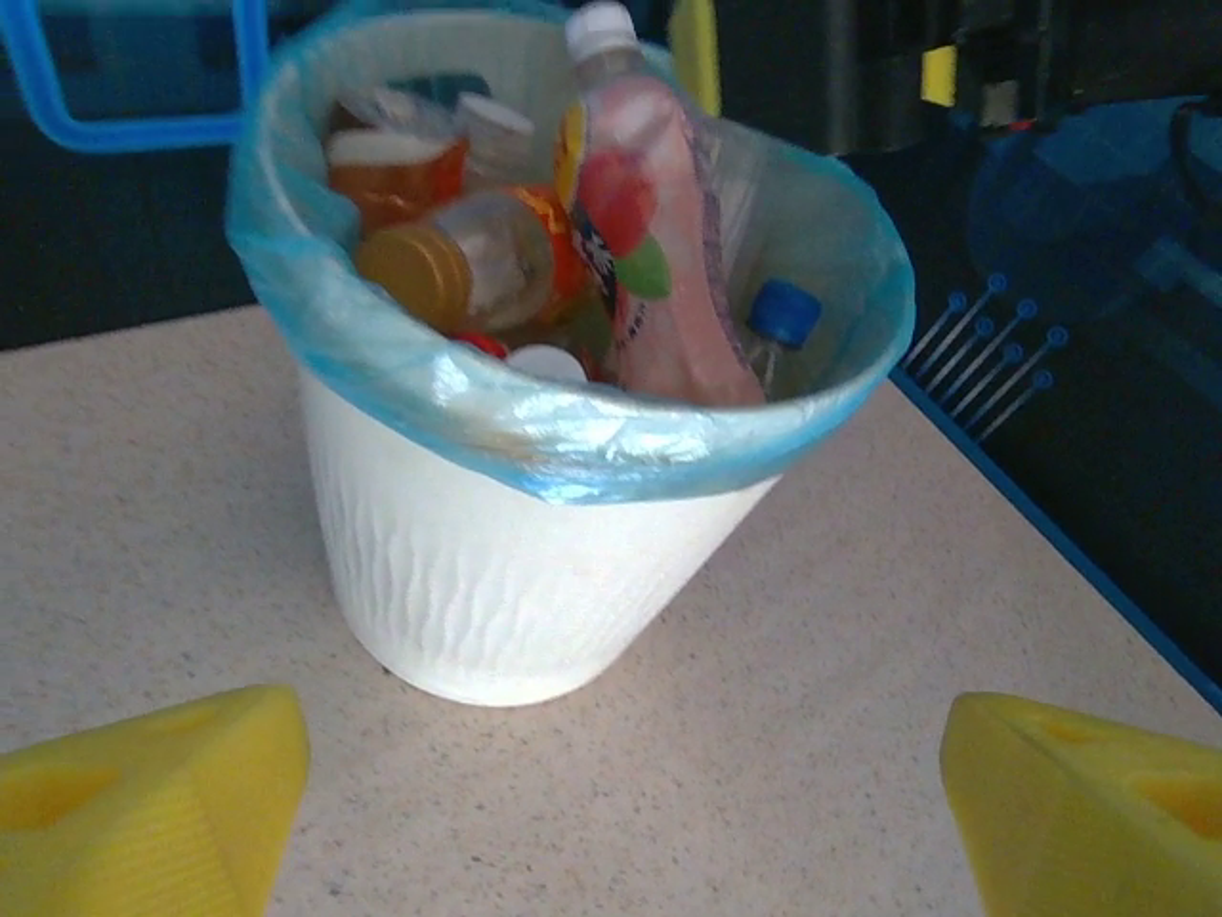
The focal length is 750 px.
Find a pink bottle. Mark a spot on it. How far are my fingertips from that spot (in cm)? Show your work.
Where the fingertips would meet: pixel (621, 730), depth ≈ 9.3 cm
Pink bottle: pixel (634, 182), depth ≈ 28.6 cm
Forward = object depth - fingertip depth = 28.6 - 9.3 = 19.3 cm
Right of the fingertips ≈ 0.8 cm
Down from the fingertips ≈ -14.0 cm
Straight-line distance = √(forward² + right² + down²) = √(19.3² + 0.8² + (-14.0)²) = 23.9 cm
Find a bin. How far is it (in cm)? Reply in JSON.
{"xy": [516, 520], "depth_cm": 26.7}
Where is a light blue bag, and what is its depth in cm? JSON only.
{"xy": [562, 444], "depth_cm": 22.4}
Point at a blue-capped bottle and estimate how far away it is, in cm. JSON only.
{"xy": [787, 314], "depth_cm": 33.2}
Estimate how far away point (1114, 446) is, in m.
0.66
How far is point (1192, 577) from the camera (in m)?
0.64
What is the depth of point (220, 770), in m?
0.08
